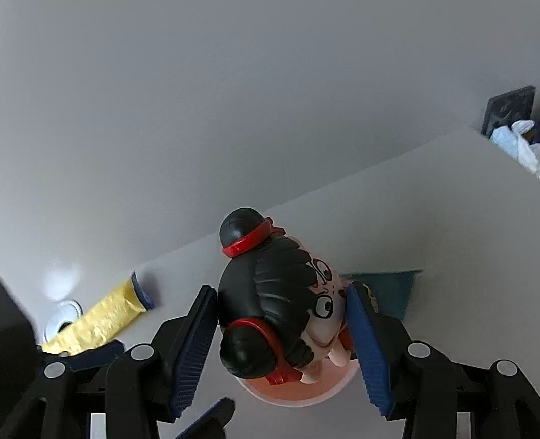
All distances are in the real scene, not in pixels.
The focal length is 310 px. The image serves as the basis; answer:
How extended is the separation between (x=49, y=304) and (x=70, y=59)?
0.27 m

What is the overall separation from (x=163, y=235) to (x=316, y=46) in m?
0.23

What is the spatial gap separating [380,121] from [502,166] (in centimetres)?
17.5

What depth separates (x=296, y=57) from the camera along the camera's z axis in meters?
0.23

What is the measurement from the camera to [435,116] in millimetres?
335

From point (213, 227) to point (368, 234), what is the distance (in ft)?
0.51

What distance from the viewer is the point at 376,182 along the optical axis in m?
0.33

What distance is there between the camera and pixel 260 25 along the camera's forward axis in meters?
0.20

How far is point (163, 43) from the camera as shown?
7.29 inches

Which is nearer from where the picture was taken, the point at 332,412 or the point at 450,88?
the point at 332,412

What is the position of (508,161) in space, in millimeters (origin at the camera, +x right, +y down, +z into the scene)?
(306, -73, 308)

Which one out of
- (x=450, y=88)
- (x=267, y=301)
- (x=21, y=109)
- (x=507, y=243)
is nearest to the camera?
(x=267, y=301)

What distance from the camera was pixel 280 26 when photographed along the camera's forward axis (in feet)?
0.68

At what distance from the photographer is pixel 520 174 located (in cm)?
29.0

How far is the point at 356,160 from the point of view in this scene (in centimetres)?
33.3

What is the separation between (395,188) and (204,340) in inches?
10.95

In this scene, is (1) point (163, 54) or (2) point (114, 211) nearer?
(1) point (163, 54)

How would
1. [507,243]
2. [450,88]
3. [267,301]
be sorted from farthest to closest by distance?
[450,88] → [507,243] → [267,301]

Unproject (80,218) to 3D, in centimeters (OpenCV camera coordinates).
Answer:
(-17.9, 0.0, 25.5)

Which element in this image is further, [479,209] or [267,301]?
[479,209]

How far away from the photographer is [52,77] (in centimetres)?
16.6

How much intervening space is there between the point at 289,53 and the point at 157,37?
10.5 cm

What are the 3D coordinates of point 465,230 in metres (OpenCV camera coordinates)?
(0.191, 0.012, 0.261)
